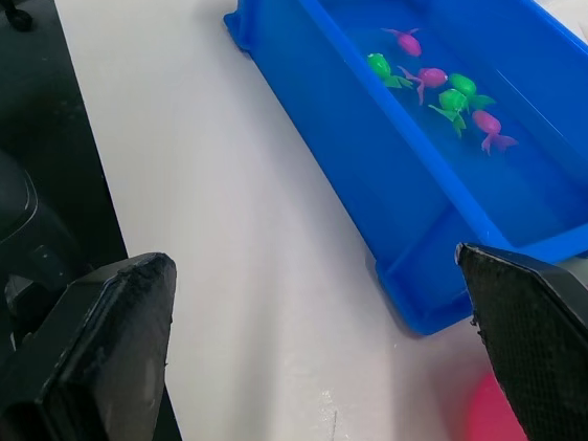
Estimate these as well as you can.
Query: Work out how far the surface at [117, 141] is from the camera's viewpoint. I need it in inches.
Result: About 9.5 inches.
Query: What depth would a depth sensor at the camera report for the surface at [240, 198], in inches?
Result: Depth: 9.4 inches.
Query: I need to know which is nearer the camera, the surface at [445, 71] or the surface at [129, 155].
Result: Pretty sure it's the surface at [129, 155].
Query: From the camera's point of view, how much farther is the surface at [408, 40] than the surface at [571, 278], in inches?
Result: 10.5 inches farther.
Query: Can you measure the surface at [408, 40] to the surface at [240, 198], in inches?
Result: I get 8.2 inches.
